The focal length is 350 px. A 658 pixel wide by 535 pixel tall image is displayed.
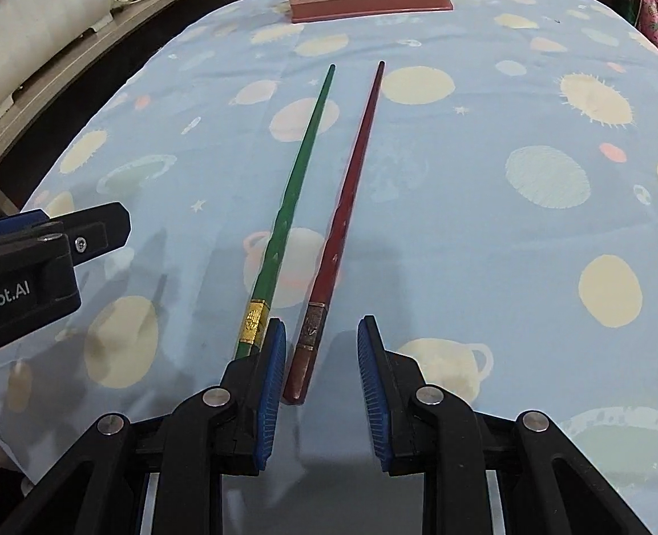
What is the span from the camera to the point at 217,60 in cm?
30.8

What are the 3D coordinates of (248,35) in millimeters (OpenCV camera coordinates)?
(-92, -265, 336)

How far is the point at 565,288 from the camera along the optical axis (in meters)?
0.124

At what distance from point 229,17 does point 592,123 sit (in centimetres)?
47.8

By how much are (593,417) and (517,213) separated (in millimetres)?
97

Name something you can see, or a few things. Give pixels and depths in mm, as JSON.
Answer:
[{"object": "dark red chopstick", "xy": [345, 225], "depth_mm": 162}, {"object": "green chopstick", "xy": [291, 202], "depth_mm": 176}]

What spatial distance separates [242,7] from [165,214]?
0.437 m

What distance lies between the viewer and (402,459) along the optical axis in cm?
6.6

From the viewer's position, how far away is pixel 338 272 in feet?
0.494

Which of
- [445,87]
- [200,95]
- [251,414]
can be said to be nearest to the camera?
[251,414]

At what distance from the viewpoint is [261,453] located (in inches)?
2.76

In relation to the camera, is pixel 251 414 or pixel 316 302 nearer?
pixel 251 414

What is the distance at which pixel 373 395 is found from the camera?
89mm

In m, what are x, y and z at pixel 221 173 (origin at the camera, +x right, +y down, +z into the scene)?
(-0.066, -0.056, 0.203)

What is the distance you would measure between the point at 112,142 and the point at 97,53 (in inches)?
8.85

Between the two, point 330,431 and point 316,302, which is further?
point 316,302

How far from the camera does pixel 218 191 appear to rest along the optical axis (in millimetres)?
195

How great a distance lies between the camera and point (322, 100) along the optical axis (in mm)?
222
